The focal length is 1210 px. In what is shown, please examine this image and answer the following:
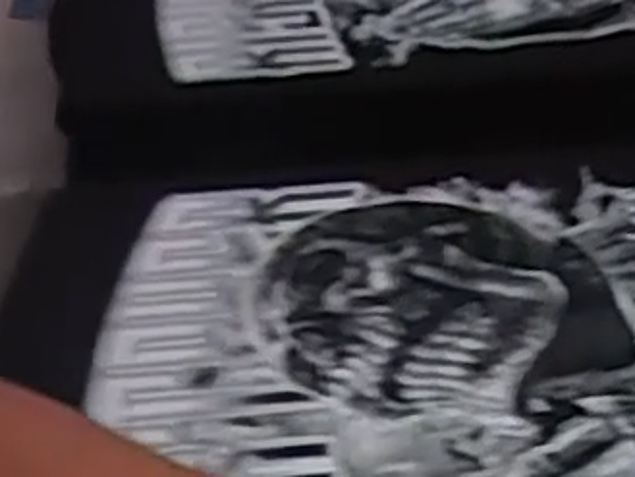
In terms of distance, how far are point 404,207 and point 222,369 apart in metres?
0.171

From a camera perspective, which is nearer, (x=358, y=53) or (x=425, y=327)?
(x=425, y=327)

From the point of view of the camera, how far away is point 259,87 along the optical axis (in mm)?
953

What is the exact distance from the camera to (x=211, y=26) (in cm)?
99.1

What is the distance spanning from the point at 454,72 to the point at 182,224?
27.1cm

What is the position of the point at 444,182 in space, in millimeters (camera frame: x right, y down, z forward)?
(84, -37, 799)

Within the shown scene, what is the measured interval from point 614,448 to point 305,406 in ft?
0.553

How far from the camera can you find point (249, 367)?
702 mm

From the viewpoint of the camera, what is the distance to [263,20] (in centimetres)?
97.5

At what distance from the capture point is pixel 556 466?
0.623m

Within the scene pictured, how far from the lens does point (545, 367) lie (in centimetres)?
67.2

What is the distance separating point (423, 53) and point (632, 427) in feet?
1.292

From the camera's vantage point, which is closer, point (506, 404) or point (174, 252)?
point (506, 404)

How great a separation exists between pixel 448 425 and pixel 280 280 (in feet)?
0.506

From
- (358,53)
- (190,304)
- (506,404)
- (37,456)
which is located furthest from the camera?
(358,53)

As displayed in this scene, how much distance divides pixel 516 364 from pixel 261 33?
0.408 metres

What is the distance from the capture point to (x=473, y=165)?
810mm

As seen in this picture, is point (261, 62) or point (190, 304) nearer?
point (190, 304)

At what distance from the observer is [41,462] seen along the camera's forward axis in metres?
0.334

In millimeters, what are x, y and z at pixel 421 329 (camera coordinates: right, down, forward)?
(61, 53, 704)

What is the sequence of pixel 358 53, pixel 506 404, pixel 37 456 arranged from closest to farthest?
pixel 37 456 → pixel 506 404 → pixel 358 53

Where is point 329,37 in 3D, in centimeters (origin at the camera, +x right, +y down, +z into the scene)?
(0.9, -15.9, 95.8)

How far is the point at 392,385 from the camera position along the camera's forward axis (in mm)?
675
